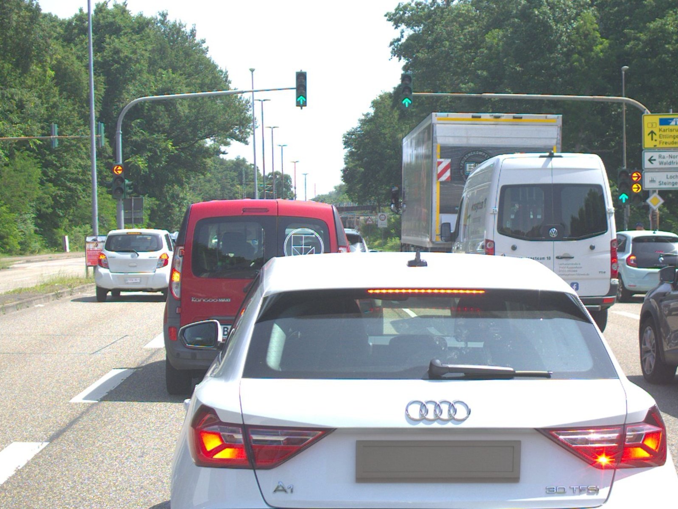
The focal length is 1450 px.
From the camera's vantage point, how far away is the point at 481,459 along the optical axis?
15.0ft

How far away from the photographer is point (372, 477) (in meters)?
4.45

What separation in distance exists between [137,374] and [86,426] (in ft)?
13.1

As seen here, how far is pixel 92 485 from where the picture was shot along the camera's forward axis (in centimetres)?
863

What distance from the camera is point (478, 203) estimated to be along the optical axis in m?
24.1

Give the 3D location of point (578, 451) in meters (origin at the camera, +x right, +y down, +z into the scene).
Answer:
(0.75, 0.61, 4.56)

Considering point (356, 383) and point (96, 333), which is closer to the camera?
point (356, 383)

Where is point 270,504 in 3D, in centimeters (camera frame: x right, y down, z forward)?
(-21, 77, 449)

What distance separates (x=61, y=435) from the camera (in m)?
10.6

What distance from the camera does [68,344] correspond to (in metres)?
19.1

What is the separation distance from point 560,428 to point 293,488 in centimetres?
84

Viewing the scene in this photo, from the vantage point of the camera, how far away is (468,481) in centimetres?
454

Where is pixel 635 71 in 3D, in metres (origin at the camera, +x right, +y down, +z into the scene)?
(15.69, -9.57, 76.76)

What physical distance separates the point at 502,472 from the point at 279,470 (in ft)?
2.29

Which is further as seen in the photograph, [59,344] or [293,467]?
[59,344]

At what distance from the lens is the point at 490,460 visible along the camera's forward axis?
449cm

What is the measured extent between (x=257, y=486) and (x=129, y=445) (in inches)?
232

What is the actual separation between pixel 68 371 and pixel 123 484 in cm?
699

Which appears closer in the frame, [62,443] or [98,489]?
[98,489]

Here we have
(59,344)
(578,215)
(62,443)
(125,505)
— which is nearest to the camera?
(125,505)

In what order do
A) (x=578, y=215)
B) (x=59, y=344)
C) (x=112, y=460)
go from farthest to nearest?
(x=578, y=215)
(x=59, y=344)
(x=112, y=460)

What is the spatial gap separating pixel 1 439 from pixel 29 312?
15.5m

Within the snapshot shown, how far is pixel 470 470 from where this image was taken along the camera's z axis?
14.9ft
